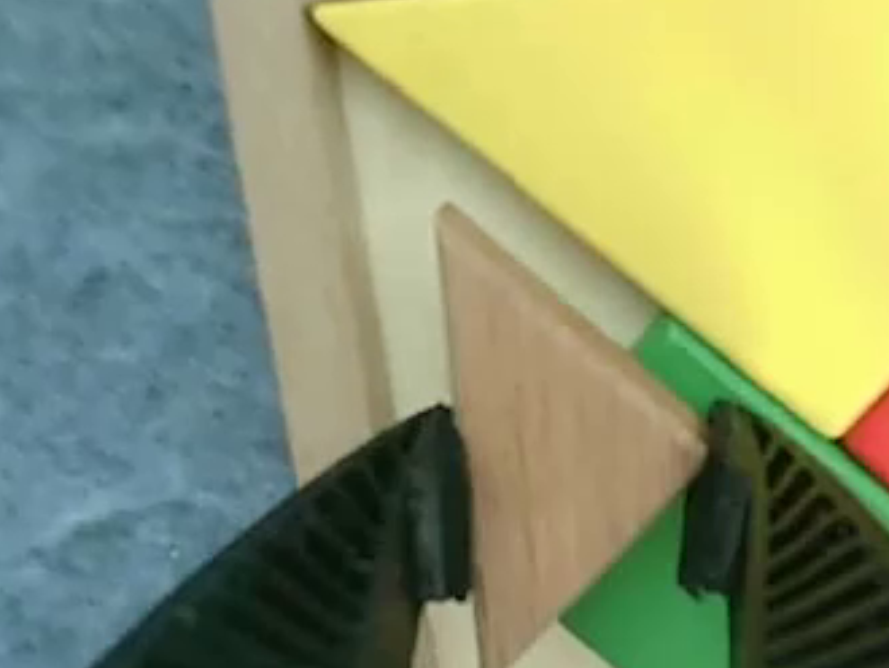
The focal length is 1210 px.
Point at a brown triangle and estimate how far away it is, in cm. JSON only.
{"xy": [577, 440], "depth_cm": 11.5}
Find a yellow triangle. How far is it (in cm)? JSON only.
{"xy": [812, 144], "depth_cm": 11.8}
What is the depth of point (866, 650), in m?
0.09
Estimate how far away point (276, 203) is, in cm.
12.9
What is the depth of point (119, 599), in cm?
15.1
